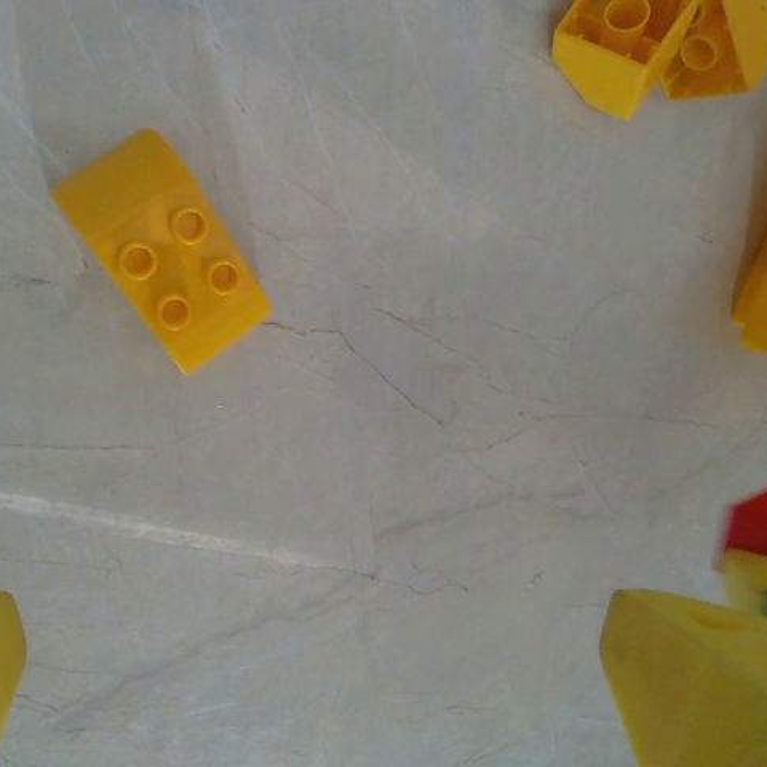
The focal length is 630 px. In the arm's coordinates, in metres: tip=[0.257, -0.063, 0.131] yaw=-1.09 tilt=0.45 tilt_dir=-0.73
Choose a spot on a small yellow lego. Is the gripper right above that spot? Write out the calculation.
Small yellow lego: pixel (136, 203)
Where the gripper would land: (155, 401)
Offset right in the picture: about -0.004 m
Offset up in the picture: about 0.059 m
Picture right, in the arm's axes = (cos(yaw), sin(yaw)) = (cos(-1.09), sin(-1.09)) = (0.462, -0.887)
Picture up, in the arm's axes = (-sin(yaw), cos(yaw)) = (0.887, 0.462)
Move = offset right * picture right + offset up * picture up = -0.004 * (0.462, -0.887) + 0.059 * (0.887, 0.462) = (0.050, 0.031) m
Goal = tip + move = (0.257, -0.063) + (0.050, 0.031) = (0.307, -0.032) m
Distance to move = sqrt(0.050^2 + 0.031^2) = 0.059 m
Lined up (within 0.02 m)? 0.059 >= 0.02, so no
